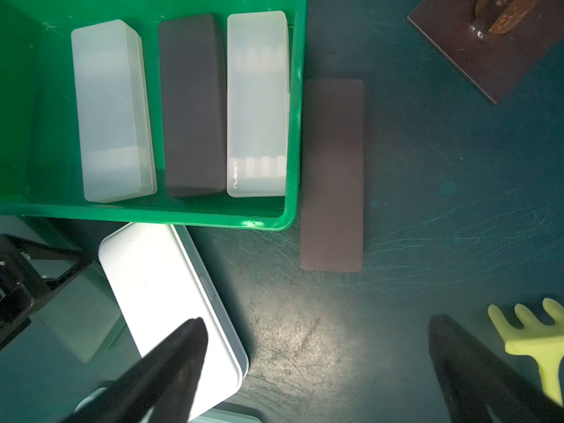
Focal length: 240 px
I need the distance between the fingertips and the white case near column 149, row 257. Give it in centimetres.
24.1 cm
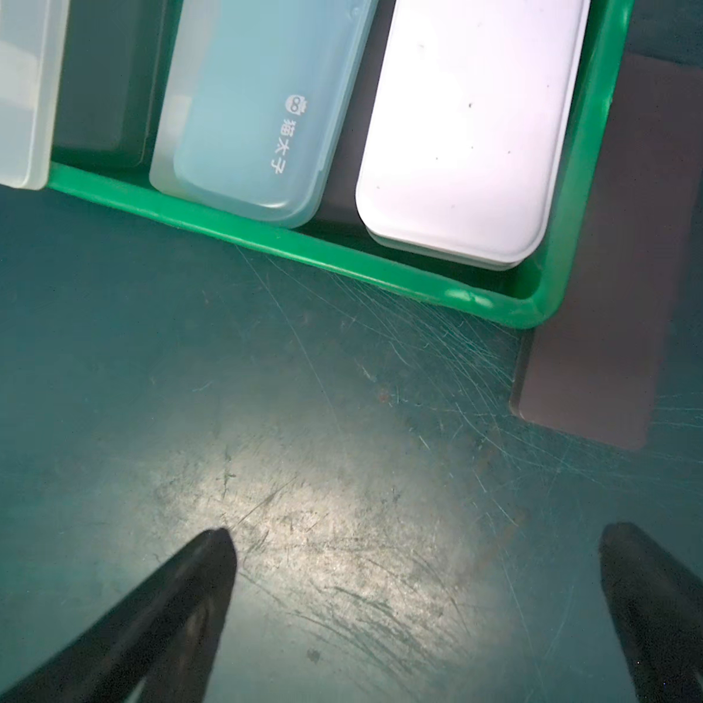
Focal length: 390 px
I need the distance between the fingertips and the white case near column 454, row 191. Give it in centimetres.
14.3 cm
